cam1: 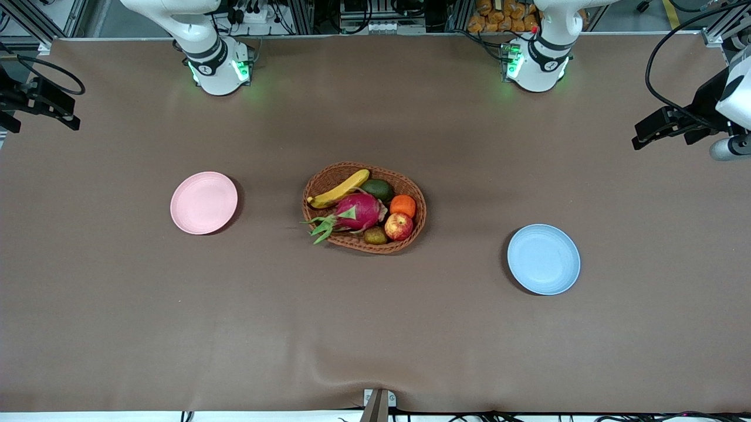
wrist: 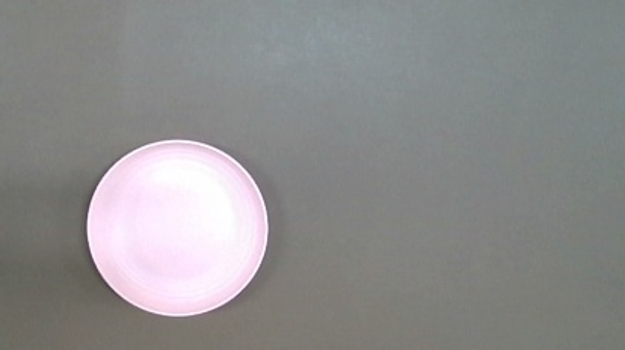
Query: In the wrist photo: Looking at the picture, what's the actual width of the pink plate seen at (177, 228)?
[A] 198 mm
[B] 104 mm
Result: [A]
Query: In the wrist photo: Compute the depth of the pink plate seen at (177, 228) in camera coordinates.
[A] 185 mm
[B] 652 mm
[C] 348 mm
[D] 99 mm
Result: [B]
